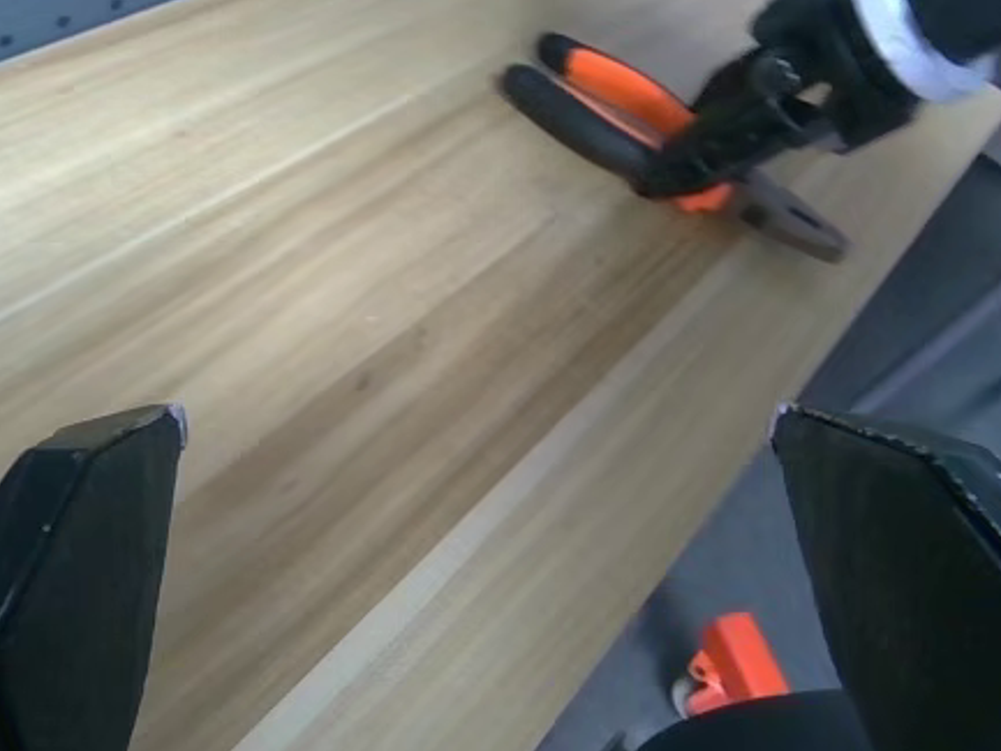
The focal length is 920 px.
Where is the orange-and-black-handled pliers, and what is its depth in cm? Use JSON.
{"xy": [604, 109], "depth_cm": 41.0}
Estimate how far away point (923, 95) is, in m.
0.285
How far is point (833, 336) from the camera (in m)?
0.352
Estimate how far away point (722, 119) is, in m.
0.330
